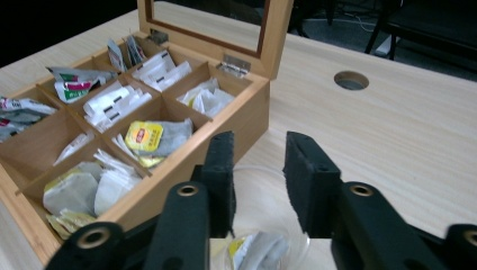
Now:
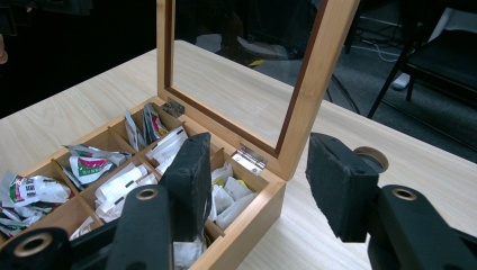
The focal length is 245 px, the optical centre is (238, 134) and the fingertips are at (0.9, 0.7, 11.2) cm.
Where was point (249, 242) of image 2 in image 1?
[242, 140]
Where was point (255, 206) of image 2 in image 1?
[241, 98]
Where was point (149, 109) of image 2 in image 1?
[132, 41]
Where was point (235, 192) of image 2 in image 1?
[222, 98]
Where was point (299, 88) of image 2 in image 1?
out of view
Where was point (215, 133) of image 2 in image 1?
[199, 51]
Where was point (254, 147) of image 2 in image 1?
[237, 54]
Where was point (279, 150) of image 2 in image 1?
[260, 49]
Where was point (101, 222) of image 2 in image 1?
[94, 132]
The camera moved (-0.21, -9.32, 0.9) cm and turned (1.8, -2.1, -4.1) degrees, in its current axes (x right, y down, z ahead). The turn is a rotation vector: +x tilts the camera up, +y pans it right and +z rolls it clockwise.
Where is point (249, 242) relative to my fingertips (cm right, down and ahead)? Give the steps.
Match in image 1: (242, 140)
Lens distortion: small
With the camera's turn undone = (242, 140) rotated by (-1.8, 2.1, 4.1) degrees = (250, 148)
Disparity in y = 148 - 242 = -94 px
Pixels from centre = 148 - 134 = 14 px
Depth = (focal length * move down - pixels from centre * move ahead) / disparity = (245 * (-9.32) - 14 * 0.9) / (-94) = (-2283.4 - 12.6) / (-94) = -2296 / (-94) = 24.4 cm
Right of the camera = (x - centre x) * depth / focal length = (249 - 238) * 24.4 / 245 = 1.1 cm
Down from the camera = (y - centre y) * depth / focal length = (242 - 134) * 24.4 / 245 = 10.8 cm
Offset = (right, down, depth) - fingertips = (1.1, 10.8, 24.4) - (0.9, 0.7, 11.2) = (0.2, 10.1, 13.2) cm
Is that point where the fingertips would close? no
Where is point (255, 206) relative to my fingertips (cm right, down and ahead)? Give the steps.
Match in image 1: (241, 98)
Lens distortion: small
With the camera's turn undone = (241, 98) rotated by (-1.8, 2.1, 4.1) degrees = (252, 106)
Disparity in y = 106 - 206 = -100 px
Pixels from centre = 106 - 134 = -28 px
Depth = (focal length * move down - pixels from centre * move ahead) / disparity = (245 * (-9.32) - (-28) * 0.9) / (-100) = (-2283.4 - (-25.2)) / (-100) = -2258.2 / (-100) = 22.6 cm
Right of the camera = (x - centre x) * depth / focal length = (255 - 238) * 22.6 / 245 = 1.6 cm
Down from the camera = (y - centre y) * depth / focal length = (206 - 134) * 22.6 / 245 = 6.6 cm
Offset = (right, down, depth) - fingertips = (1.6, 6.6, 22.6) - (0.9, 0.7, 11.2) = (0.7, 5.9, 11.4) cm
Is that point where the fingertips would close? no
